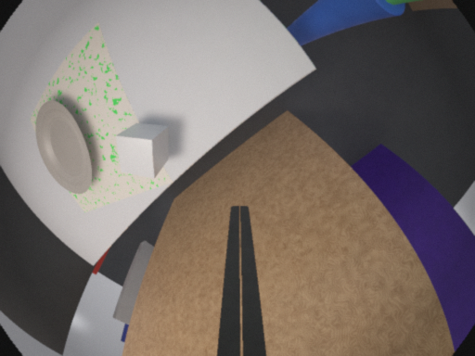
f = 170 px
the cube at pixel (143, 149) left/right from fingers (centimeters; use signs: + is right):
-11.4
side shift to align with the plate at pixel (63, 147) (centimeters; count right as positive):
-36.6
fingertips to the plate at pixel (63, 147) along approach axis (centimeters):
12.5
the surface at (170, 123) lateral offset from jaws (centimeters; use signs: + is right):
-9.5
tool tip to the cube at pixel (143, 149) along axis (centimeters):
7.2
